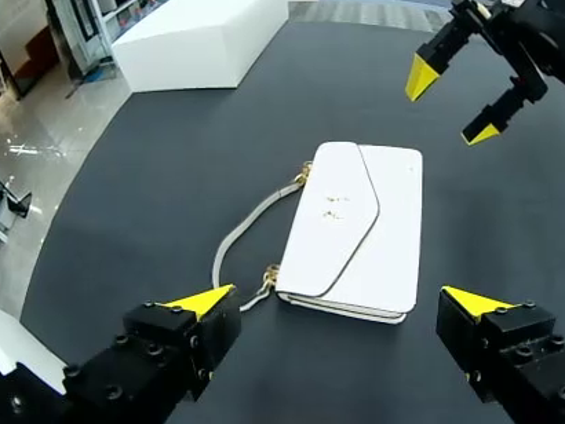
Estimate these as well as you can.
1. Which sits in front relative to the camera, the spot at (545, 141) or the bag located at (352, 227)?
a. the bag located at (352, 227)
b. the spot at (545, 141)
a
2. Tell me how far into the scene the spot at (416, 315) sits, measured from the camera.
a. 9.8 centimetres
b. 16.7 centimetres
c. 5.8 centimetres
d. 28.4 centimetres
d
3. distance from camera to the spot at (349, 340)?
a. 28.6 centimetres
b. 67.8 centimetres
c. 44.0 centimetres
a
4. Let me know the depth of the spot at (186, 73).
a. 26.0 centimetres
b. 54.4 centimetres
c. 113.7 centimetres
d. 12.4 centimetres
b
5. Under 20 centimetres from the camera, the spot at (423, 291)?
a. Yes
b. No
b
